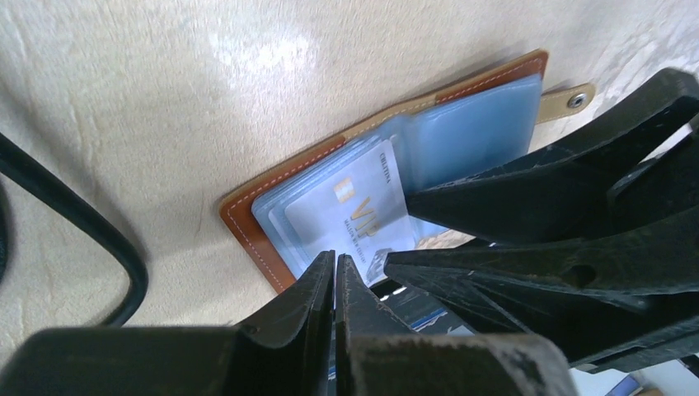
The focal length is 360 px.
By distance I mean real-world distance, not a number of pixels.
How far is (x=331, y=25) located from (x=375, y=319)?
94 mm

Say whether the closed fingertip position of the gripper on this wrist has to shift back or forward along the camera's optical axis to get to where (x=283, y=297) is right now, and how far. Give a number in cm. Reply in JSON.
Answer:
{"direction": "back", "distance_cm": 5.5}

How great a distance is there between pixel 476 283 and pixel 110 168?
5.35 inches

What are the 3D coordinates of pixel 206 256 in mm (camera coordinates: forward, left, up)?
(148, 62, -23)

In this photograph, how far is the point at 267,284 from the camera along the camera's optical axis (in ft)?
0.584

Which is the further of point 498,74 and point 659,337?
point 498,74

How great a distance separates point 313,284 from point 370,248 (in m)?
0.079

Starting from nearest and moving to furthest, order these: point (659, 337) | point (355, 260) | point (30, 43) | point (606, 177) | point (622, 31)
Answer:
1. point (30, 43)
2. point (659, 337)
3. point (606, 177)
4. point (355, 260)
5. point (622, 31)

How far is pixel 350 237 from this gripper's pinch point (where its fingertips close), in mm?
21

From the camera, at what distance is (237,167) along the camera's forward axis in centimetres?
13.1

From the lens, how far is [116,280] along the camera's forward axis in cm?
13.2

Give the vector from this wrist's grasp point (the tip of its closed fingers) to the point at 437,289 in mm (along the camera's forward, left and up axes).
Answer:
(7, -44, -14)

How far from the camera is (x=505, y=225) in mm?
171

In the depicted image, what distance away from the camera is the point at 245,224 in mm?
142

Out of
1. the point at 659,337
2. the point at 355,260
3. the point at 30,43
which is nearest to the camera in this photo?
the point at 30,43

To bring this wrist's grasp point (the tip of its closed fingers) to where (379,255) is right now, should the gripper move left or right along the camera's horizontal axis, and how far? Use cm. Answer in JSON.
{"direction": "right", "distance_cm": 2.1}

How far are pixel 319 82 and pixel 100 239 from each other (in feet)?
0.288

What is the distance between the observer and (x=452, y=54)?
15.2 cm

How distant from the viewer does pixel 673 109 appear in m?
0.118

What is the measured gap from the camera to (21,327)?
12.4 centimetres

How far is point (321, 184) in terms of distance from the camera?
144 millimetres

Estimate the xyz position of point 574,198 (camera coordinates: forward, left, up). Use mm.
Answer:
(151, -94, 1)

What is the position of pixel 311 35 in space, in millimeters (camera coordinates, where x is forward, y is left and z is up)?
(116, 14, 54)

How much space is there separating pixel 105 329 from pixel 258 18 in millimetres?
98

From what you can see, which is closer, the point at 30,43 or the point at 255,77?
the point at 30,43

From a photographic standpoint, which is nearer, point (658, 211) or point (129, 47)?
point (129, 47)

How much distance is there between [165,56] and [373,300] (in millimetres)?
89
